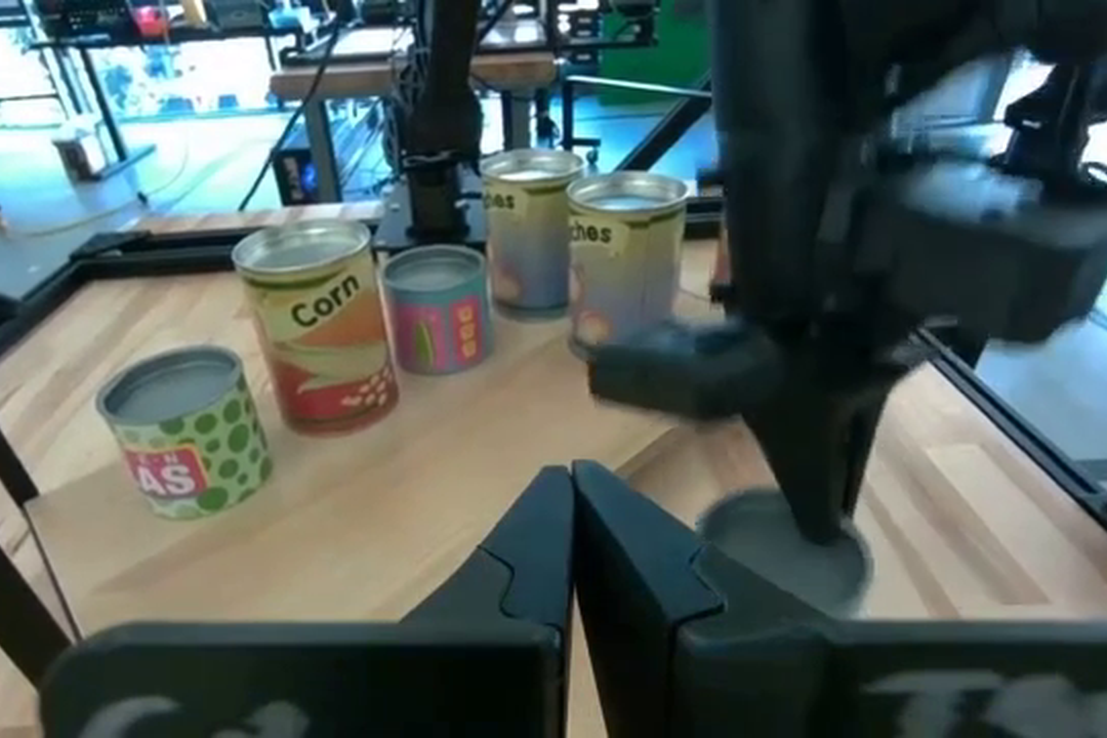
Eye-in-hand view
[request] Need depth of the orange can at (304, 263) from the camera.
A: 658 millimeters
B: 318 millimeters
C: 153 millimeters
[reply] B
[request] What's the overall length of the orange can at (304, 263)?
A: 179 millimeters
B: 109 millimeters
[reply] B
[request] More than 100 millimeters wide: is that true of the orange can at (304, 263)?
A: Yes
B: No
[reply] B
